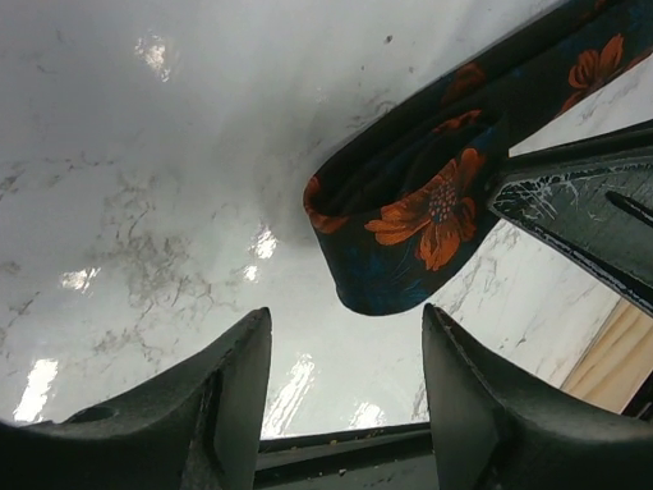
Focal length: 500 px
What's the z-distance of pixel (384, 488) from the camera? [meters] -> 0.315
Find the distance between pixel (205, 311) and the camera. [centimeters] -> 17.1
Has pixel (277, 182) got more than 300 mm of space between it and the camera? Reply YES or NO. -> NO
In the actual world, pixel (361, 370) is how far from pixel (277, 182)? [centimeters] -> 11.7
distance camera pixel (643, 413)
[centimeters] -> 40.9
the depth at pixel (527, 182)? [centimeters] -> 15.4
